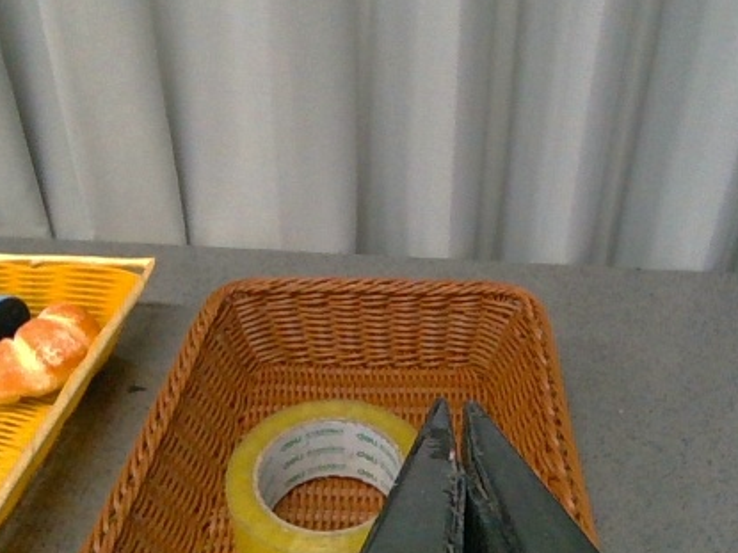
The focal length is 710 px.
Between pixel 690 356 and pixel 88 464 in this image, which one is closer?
pixel 88 464

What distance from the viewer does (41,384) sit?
19.18 inches

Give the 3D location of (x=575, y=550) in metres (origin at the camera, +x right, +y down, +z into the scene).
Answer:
(0.021, 0.027, 0.071)

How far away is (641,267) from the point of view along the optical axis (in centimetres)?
72.1

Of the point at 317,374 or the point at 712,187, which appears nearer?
the point at 317,374

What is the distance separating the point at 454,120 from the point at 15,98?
0.42 m

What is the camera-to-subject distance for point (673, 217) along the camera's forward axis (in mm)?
678

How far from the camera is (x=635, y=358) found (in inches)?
22.31

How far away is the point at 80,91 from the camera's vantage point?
621 millimetres

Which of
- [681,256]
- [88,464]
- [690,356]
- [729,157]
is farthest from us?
[681,256]

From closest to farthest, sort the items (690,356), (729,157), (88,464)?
(88,464)
(690,356)
(729,157)

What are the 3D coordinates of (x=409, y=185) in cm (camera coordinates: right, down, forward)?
(4.0, -8.7, 67.9)

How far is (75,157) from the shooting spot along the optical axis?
2.185 feet

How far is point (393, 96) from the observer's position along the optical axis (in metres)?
0.64

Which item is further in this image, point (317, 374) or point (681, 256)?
point (681, 256)

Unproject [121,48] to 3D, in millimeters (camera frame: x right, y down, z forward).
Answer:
(-212, -195, 603)

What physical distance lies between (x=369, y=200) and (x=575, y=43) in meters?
0.24

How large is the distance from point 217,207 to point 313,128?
13.7cm

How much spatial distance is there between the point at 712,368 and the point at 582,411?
5.01 inches

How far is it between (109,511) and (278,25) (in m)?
0.40

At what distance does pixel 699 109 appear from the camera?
2.033 feet

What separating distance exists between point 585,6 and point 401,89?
17.1 centimetres

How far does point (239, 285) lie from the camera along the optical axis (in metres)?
0.53
